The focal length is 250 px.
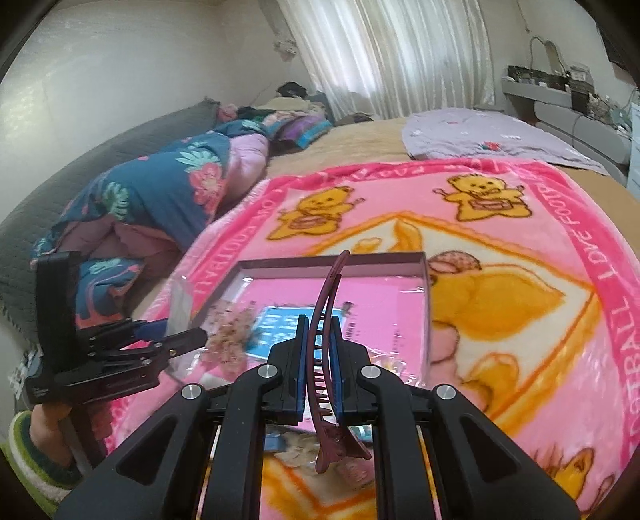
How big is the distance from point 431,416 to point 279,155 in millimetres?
1372

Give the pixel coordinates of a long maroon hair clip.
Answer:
[324, 320]

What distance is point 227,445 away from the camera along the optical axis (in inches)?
1.80

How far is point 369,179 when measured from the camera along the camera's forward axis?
603 millimetres

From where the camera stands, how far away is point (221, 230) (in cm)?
60.0

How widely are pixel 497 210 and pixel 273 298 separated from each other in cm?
42.9

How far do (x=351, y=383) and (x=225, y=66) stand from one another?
3107mm

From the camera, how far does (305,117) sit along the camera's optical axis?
4.433 ft

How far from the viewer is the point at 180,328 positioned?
19.1cm

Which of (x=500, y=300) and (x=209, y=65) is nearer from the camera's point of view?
(x=500, y=300)

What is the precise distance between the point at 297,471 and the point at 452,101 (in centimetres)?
292.9

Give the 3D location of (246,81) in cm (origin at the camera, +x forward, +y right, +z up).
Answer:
(222.7, -83.9, 214.1)

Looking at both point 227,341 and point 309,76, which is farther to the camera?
point 309,76

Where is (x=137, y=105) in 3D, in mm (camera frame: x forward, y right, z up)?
(1192, -1368, 1203)

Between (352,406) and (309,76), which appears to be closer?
(352,406)

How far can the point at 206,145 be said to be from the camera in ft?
2.10

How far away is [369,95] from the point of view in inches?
83.12

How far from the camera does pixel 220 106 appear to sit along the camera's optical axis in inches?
67.95
